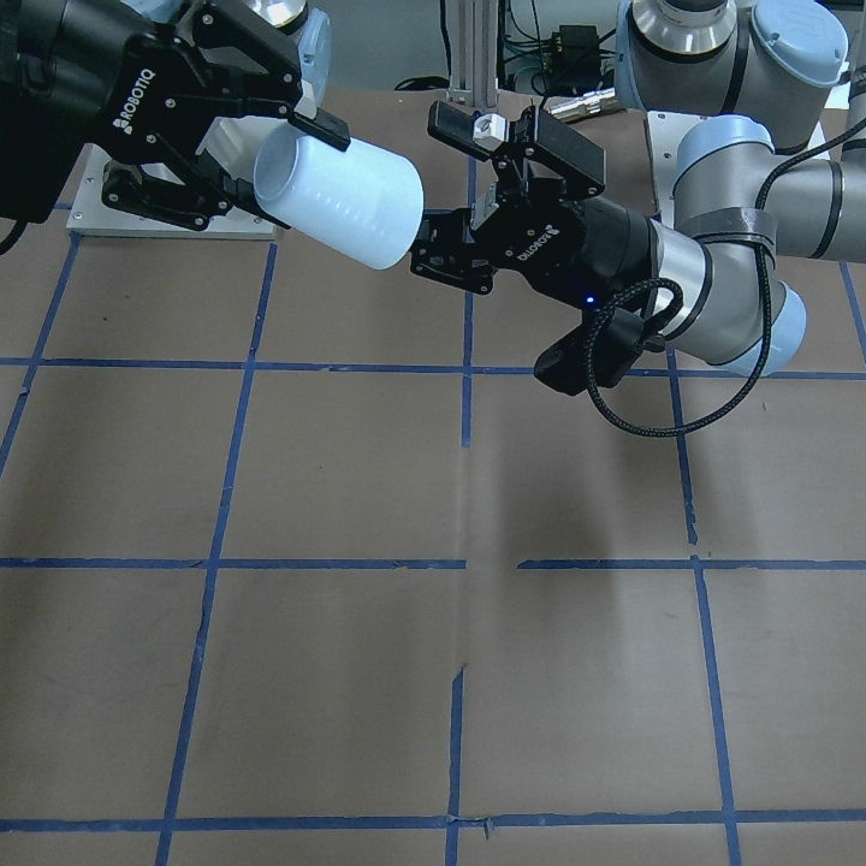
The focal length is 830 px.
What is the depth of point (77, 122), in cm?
37.1
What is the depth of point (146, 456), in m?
0.901
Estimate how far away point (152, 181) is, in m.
0.497
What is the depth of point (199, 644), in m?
0.799
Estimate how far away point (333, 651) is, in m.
0.801
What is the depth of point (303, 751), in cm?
75.5
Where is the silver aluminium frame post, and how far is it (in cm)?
(474, 42), 110.9 cm
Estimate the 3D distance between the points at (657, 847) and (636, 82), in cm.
80.2
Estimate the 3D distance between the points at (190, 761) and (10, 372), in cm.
50.1
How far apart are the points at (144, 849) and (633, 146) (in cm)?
100.0
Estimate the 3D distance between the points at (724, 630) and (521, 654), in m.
0.204
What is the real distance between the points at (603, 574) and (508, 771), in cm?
21.4
